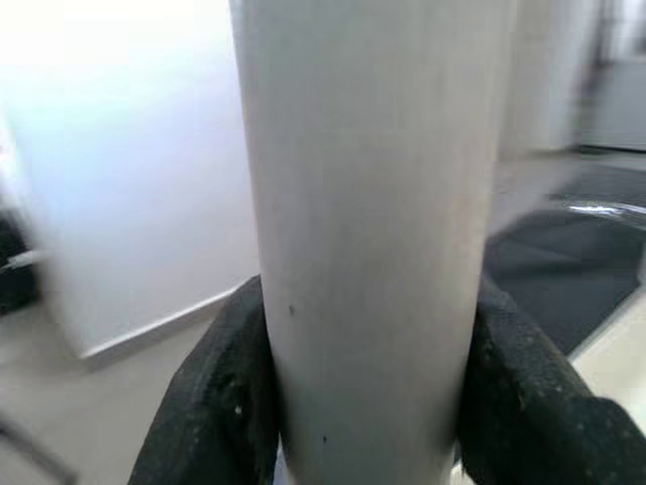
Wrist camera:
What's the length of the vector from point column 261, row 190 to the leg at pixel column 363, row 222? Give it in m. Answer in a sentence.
They're about 0.016 meters apart.
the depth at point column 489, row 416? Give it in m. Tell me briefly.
0.063 meters.
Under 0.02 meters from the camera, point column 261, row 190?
No
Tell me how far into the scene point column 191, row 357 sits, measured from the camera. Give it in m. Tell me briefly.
Estimated at 0.065 meters.
